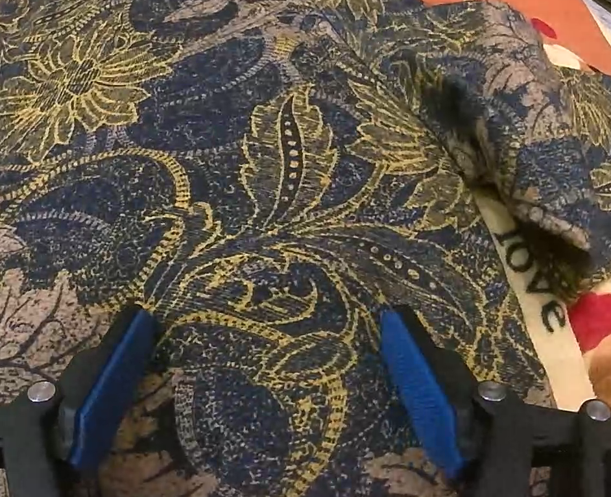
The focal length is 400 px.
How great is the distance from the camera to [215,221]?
126 millimetres

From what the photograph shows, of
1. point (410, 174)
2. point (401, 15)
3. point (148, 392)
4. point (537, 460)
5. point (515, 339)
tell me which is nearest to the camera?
point (537, 460)

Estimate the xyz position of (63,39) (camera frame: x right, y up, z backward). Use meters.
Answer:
(-0.124, 0.106, -0.158)

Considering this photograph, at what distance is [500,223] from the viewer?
16.2 cm

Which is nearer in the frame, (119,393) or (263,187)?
(119,393)

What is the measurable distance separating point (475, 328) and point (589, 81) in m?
0.221

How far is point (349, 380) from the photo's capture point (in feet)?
0.338

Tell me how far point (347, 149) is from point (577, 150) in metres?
0.091

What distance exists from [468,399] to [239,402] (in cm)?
5.6

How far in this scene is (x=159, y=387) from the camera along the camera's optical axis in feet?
0.320

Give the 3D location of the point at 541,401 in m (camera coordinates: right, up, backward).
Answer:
(0.076, -0.050, -0.105)

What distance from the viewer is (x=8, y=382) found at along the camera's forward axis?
0.293 feet

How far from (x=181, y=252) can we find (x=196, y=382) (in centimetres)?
4.1

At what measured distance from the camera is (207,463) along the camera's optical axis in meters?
0.088

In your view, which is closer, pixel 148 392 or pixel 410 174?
pixel 148 392

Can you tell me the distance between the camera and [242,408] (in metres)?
0.096

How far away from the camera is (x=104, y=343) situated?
85 millimetres

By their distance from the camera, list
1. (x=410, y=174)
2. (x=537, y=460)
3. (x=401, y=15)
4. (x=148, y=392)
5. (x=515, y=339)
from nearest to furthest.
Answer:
(x=537, y=460) < (x=148, y=392) < (x=515, y=339) < (x=410, y=174) < (x=401, y=15)

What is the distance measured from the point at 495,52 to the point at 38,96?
0.217m

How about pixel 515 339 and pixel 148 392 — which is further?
pixel 515 339

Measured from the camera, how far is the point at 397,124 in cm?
15.6

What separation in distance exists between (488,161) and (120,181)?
137 millimetres

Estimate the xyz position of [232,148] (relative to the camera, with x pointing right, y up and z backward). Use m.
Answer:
(-0.026, 0.036, -0.140)
